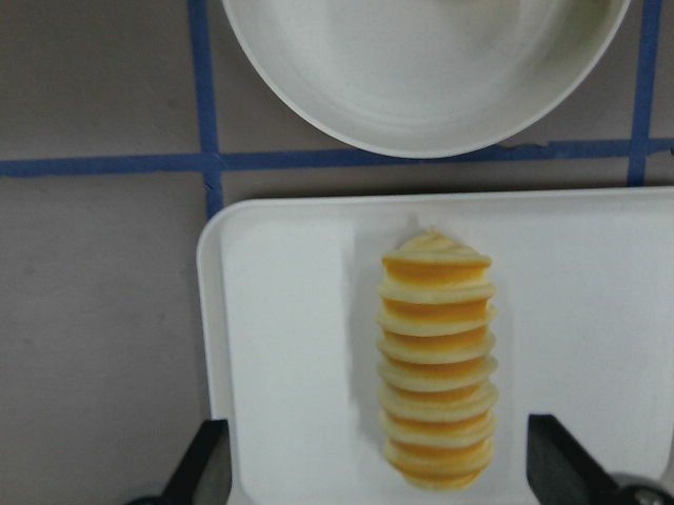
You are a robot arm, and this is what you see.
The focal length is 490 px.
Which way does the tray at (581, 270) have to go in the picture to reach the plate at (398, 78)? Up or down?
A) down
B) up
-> B)
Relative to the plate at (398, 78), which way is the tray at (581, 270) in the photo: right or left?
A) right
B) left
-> A)
